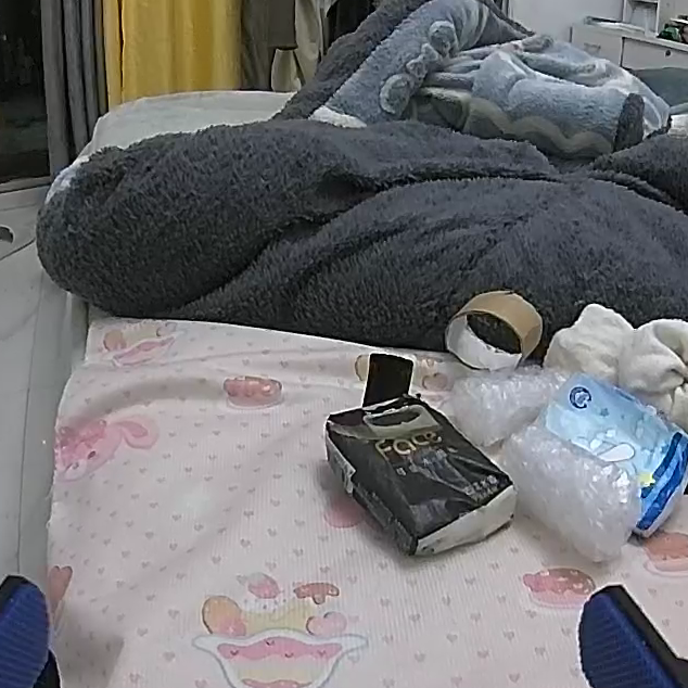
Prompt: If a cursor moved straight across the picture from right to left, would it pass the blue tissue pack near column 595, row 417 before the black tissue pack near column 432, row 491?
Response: Yes.

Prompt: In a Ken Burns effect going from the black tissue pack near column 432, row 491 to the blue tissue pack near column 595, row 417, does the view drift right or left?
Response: Right.

